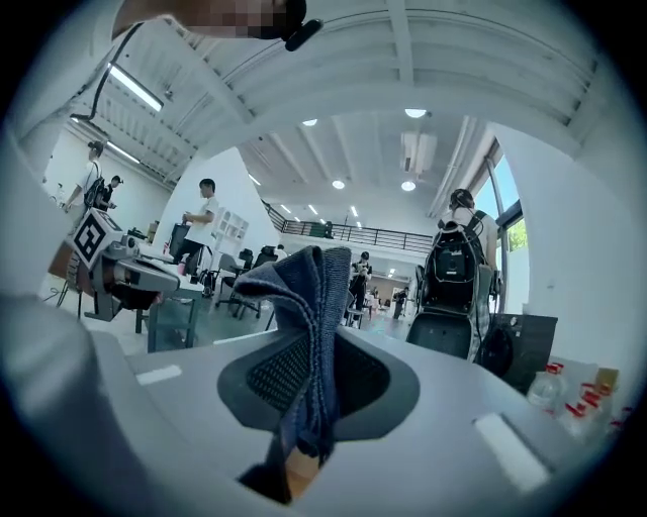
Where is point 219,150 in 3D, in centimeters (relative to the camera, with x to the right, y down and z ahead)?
(-177.7, -174.8, 200.6)

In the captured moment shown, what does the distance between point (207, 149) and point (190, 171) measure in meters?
0.549

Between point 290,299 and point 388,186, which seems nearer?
point 290,299

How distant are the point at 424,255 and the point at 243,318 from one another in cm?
620.7

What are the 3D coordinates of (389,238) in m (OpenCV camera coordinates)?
(2.751, -0.622, 6.132)

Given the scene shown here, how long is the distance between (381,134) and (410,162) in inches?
51.35

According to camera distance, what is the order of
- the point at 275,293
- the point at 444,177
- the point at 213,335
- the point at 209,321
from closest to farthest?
the point at 275,293 < the point at 213,335 < the point at 209,321 < the point at 444,177

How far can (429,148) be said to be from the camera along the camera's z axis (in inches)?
136.68

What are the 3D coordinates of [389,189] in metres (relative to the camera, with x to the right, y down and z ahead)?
(2.977, -2.934, 6.364)

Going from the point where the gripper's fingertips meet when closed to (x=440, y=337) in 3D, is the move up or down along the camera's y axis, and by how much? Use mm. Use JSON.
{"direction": "down", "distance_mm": 357}

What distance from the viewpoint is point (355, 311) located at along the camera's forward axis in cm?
255.4

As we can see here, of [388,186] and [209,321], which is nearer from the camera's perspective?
[209,321]

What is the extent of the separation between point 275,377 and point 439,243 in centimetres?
91.4

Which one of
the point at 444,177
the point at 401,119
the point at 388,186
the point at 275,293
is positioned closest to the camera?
the point at 275,293

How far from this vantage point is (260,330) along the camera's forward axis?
1751 mm

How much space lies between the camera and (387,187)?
6.373 m

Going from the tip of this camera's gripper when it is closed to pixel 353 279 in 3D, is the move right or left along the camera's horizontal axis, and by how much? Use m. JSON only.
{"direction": "right", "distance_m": 0.633}

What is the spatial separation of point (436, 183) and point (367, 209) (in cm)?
310.5

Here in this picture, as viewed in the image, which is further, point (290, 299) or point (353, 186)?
point (353, 186)

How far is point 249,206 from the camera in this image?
441.5 cm

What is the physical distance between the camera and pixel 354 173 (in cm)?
621.6

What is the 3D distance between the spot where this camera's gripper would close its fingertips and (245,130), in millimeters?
2577

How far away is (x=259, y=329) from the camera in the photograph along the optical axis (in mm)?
1761

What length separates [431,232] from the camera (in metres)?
5.555

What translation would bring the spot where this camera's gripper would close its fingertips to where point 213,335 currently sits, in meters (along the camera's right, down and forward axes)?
(-1.131, 0.796, 1.153)

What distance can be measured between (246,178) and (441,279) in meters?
5.073

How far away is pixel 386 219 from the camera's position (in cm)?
642.6
